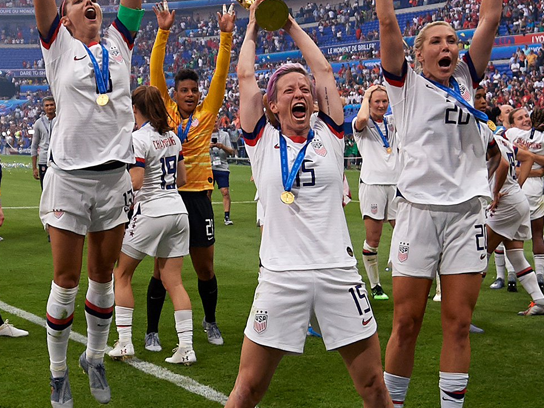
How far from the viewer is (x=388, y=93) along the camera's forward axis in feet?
15.0

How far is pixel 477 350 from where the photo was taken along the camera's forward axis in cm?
708

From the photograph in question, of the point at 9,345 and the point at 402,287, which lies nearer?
the point at 402,287

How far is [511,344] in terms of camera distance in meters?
7.28

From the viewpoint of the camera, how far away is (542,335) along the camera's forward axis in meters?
7.58

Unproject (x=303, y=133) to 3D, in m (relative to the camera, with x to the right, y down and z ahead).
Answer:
(0.16, -0.34, 3.94)

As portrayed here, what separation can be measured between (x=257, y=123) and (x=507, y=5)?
4146 cm

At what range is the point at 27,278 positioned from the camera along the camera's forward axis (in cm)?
1110

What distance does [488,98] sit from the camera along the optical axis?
35.0 meters

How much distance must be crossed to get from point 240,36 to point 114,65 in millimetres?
56532

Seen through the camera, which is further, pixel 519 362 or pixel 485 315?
pixel 485 315

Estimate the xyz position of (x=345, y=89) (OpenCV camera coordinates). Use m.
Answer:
(4.10, -6.36, 45.06)

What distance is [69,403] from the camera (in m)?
5.33

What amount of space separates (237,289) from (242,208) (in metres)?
11.1

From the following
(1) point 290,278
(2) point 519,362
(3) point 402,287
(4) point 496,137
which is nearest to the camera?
(1) point 290,278

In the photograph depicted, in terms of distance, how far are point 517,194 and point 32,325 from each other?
5.29m

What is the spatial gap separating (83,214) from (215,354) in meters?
2.42

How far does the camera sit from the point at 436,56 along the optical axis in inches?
175

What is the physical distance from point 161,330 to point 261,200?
4.39 meters

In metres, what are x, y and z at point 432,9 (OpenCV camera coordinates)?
(9.63, -11.68, 48.18)

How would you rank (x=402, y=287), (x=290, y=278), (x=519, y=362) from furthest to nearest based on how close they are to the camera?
1. (x=519, y=362)
2. (x=402, y=287)
3. (x=290, y=278)

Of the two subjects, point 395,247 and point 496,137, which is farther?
point 496,137

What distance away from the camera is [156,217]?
6.75 m
